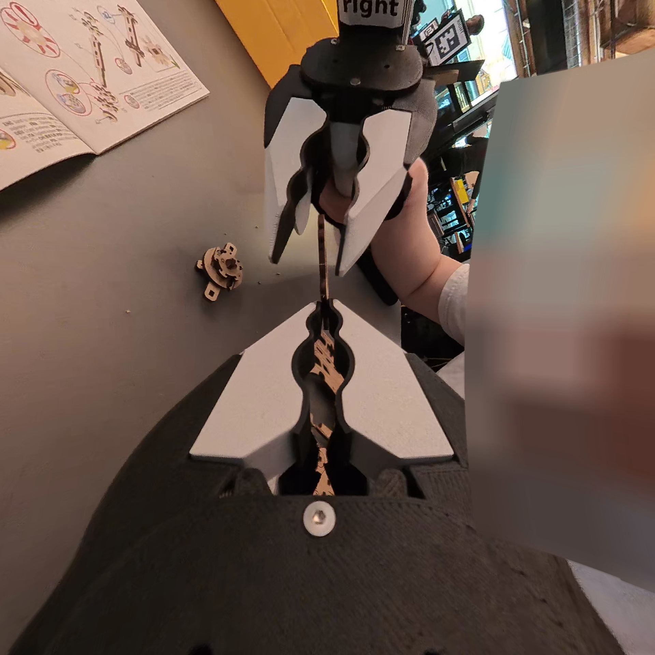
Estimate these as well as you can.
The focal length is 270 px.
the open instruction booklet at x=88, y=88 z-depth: 6 in
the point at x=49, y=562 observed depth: 4 in
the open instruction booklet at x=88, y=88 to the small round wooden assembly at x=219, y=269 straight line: 5 in
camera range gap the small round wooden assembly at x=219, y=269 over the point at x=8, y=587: 4 in
